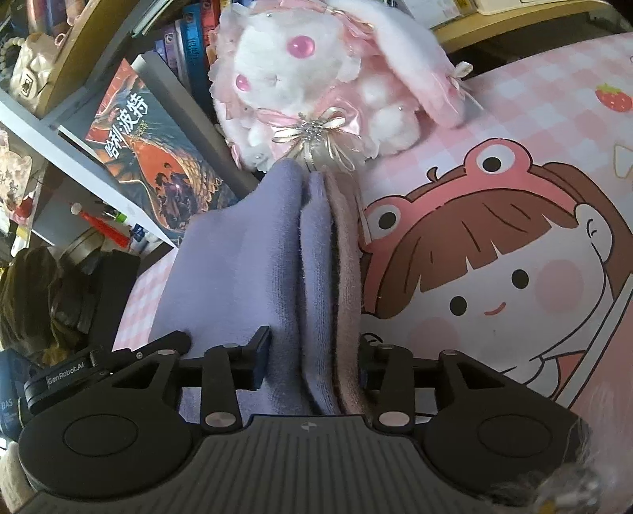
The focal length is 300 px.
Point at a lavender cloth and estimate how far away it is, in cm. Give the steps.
Location: (315, 227)
Opposite edges: (299, 294), (331, 293)
Size in the image = sqrt((331 - 299)^2 + (294 - 293)^2) = 32 px
Physical size ≈ 1.5 cm
Distance = focal length * physical size / size in the image = 300 * 1.5 / 32 = 14.1 cm
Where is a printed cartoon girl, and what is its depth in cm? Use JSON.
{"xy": [504, 261], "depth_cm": 13.1}
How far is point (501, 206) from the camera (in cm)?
14.5
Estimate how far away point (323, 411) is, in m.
0.115
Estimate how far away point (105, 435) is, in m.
0.043
